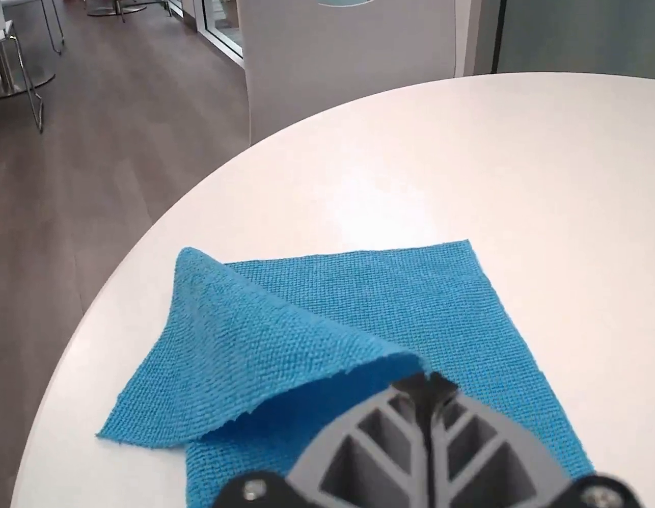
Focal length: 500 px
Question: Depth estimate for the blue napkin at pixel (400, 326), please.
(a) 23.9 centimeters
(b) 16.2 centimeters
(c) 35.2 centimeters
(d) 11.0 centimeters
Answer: a

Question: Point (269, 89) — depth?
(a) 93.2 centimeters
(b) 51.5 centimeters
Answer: a

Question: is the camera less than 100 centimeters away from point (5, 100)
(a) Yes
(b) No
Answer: b

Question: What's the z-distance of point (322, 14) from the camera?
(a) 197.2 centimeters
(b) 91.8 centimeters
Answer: b

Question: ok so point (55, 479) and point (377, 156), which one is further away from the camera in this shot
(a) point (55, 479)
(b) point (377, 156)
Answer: b

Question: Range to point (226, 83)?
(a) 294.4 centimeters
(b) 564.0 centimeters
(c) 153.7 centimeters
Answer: a

